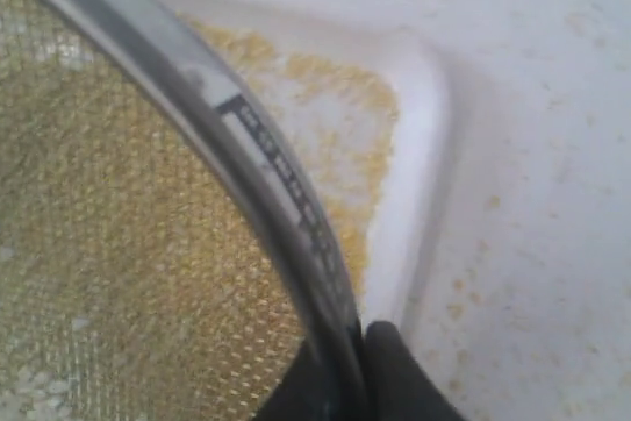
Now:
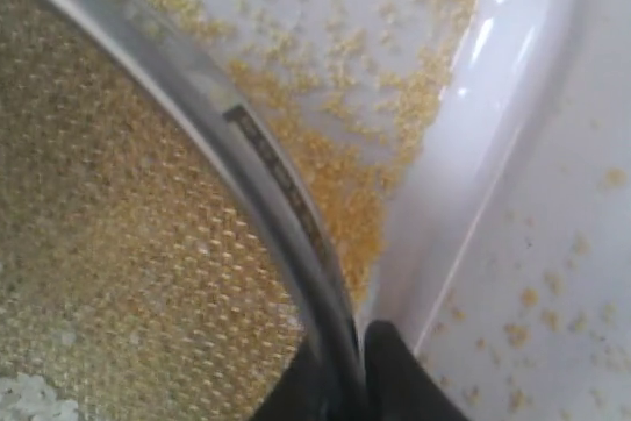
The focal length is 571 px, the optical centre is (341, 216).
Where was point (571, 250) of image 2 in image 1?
[486, 240]
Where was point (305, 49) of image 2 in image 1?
[304, 146]
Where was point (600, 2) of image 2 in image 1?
[469, 93]
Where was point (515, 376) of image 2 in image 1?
[469, 329]
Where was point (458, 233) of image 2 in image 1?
[414, 240]
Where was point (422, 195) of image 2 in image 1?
[387, 220]
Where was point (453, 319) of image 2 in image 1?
[423, 297]
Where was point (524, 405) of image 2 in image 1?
[480, 348]
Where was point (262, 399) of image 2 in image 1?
on the gripper
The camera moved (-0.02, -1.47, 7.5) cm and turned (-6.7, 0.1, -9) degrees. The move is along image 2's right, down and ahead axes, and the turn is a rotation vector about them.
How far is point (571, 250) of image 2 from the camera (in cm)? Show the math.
Same point in image 1: (486, 240)
Lens distortion: small
Without the rotation = (486, 240) rotated by (6.7, -0.1, 9) degrees = (485, 196)
Disparity in x = 485 - 571 = -86 px
Pixels from centre = 485 - 341 = 144 px
Depth = (focal length * move right - pixels from centre * move ahead) / disparity = (571 * (-0.02) - 144 * 7.5) / (-86) = (-11.42 - 1080) / (-86) = -1091.42 / (-86) = 12.7 cm
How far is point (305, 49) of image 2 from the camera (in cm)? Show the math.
Same point in image 1: (304, 146)
Lens distortion: small
Without the rotation = (304, 146) rotated by (6.7, -0.1, 9) degrees = (319, 72)
Disparity in y = 72 - 49 = 23 px
Pixels from centre = 72 - 216 = -144 px
Depth = (focal length * move down - pixels from centre * move ahead) / disparity = (571 * (-1.47) - (-144) * 7.5) / 23 = (-839.37 - (-1080)) / 23 = 240.63 / 23 = 10.5 cm
